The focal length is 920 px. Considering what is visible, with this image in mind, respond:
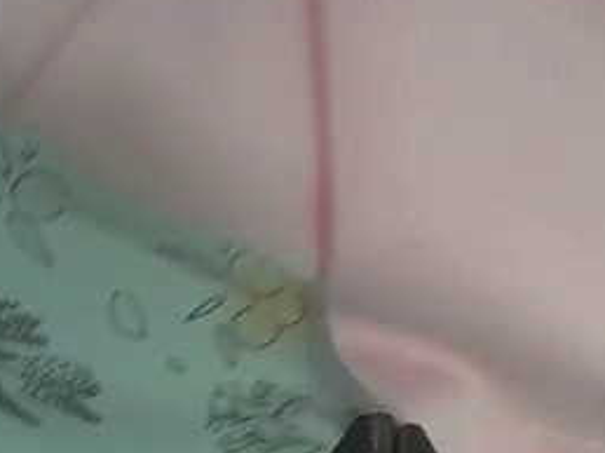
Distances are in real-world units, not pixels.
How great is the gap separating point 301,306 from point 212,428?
2.8 cm

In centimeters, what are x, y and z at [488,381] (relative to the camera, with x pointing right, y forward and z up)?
(3.3, 16.1, -2.8)

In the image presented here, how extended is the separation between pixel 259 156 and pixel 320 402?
0.158 ft

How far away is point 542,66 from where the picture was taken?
15.0 cm

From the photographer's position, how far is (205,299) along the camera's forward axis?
159 millimetres

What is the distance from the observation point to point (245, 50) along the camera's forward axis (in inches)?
5.66

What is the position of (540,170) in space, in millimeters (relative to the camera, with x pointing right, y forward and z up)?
(40, 154, 9)

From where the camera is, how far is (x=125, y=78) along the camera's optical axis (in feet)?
0.46

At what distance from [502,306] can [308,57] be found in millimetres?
52

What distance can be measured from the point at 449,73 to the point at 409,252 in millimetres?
29

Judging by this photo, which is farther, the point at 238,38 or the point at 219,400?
the point at 219,400

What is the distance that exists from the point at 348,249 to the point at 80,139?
0.145 ft

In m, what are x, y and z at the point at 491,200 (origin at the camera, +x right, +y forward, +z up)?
(0.032, 0.153, 0.004)

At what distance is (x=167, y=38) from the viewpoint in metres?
0.14

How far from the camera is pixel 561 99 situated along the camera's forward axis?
152mm

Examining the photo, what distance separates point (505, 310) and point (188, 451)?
62 millimetres

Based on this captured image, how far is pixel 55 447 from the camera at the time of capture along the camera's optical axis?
0.16 metres

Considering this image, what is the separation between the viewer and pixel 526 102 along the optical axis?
0.497ft

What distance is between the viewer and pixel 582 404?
0.531 ft
